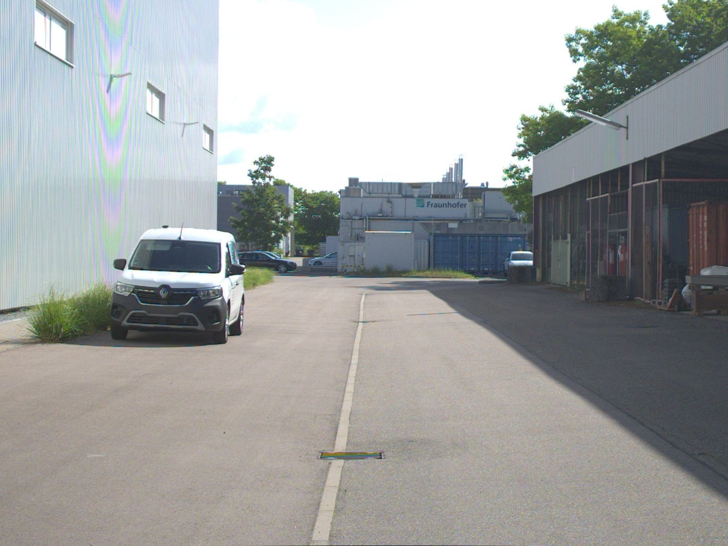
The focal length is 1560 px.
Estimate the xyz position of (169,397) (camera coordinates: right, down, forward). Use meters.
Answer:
(-1.99, 1.26, 15.94)

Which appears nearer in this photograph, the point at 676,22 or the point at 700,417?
the point at 700,417

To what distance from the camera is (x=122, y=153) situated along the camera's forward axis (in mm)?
41601

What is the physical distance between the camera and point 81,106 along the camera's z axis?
35991 millimetres

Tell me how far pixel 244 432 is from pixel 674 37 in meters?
64.9

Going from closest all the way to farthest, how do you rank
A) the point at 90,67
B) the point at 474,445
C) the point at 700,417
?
the point at 474,445, the point at 700,417, the point at 90,67

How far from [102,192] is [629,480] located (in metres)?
29.7

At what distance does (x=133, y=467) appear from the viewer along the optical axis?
36.1 feet

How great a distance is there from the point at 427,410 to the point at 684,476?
5023mm

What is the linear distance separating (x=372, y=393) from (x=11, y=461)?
677cm

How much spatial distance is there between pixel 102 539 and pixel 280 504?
5.59 ft

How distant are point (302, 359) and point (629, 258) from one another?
90.8 ft

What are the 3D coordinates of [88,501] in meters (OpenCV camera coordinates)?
(-1.66, 1.37, 9.44)

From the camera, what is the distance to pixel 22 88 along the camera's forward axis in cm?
3023

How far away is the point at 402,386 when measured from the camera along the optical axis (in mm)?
17993

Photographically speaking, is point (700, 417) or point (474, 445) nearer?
point (474, 445)

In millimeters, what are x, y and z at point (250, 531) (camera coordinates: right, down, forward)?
(-638, 1436, 8735)

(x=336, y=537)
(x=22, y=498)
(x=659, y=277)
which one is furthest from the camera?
(x=659, y=277)

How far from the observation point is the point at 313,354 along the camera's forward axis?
22.7 meters

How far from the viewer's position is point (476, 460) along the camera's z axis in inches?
463

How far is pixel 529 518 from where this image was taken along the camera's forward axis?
9101mm

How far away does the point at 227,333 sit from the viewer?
24.3m

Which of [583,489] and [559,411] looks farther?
[559,411]
